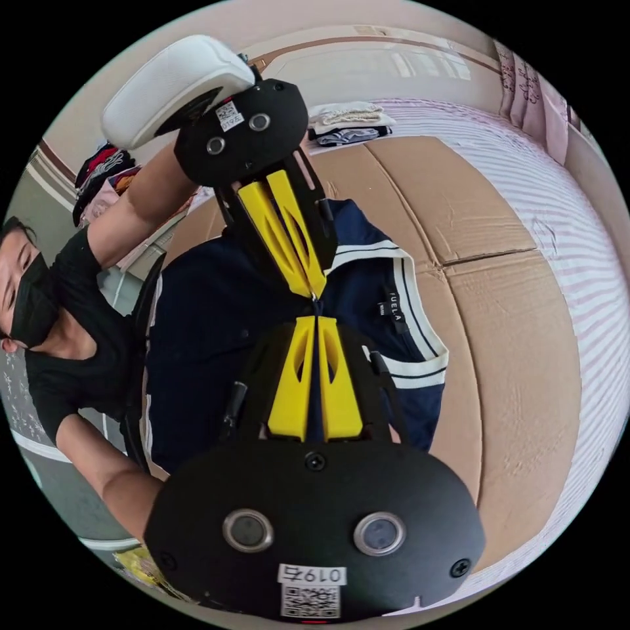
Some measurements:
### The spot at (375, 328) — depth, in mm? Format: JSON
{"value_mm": 254}

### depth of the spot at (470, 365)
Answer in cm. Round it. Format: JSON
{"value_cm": 20}

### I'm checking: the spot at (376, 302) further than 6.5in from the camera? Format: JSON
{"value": true}

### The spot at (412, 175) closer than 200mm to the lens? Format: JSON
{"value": false}

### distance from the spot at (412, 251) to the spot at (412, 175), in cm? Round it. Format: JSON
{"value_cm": 26}

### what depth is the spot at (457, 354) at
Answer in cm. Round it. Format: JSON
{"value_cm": 21}

